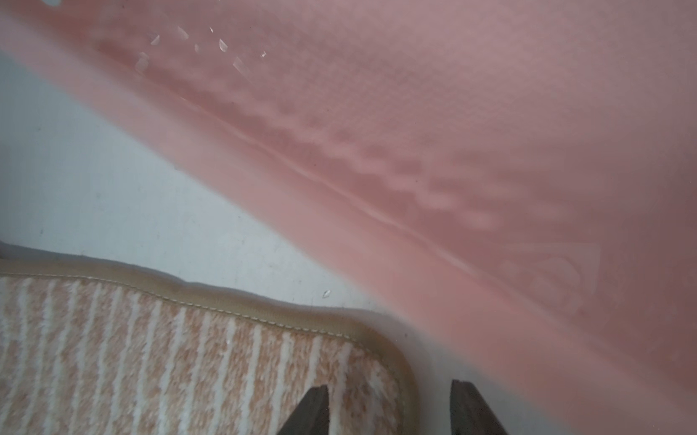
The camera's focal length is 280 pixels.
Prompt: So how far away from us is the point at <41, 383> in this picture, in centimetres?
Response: 13.9 cm.

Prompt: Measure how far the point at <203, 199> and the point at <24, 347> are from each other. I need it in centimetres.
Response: 12.0 cm.

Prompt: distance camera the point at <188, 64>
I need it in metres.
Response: 0.143 m.

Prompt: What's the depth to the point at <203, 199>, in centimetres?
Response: 13.3 cm.

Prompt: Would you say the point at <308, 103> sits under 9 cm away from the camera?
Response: No.

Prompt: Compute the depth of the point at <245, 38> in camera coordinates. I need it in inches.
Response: 5.4 in.

